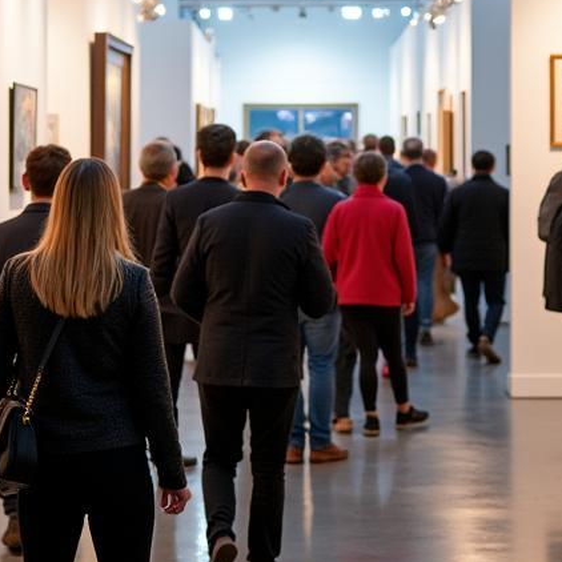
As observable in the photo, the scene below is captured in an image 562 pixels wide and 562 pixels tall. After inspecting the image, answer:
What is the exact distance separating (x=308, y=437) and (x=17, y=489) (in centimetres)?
525

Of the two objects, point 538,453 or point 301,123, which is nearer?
point 538,453

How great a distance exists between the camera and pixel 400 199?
13147mm

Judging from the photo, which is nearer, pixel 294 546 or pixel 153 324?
pixel 153 324

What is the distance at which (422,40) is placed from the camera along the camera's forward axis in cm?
2430

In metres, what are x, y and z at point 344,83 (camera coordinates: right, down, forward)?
(1.19, -3.72, 33.29)

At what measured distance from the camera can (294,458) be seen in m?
9.43

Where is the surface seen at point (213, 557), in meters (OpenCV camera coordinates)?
(-0.24, 0.99, 6.41)

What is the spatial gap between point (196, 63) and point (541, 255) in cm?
1014

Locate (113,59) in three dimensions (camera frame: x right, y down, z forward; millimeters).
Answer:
(-1321, -1754, 14003)

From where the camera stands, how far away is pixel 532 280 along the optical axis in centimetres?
1196

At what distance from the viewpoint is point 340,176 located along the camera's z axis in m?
12.8

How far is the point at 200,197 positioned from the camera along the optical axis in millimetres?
7824

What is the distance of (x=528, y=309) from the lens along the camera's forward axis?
11.8 meters

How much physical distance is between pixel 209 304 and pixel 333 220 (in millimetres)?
3473

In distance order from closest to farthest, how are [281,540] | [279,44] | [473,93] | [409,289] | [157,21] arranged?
[281,540], [409,289], [473,93], [157,21], [279,44]

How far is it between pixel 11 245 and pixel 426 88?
1725cm

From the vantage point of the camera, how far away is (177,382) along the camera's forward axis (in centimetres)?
878

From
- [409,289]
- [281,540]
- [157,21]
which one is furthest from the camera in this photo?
[157,21]

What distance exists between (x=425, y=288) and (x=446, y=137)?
218 inches

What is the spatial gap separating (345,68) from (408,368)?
20.5m

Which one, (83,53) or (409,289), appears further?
(83,53)

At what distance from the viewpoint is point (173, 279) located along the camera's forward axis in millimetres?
7115
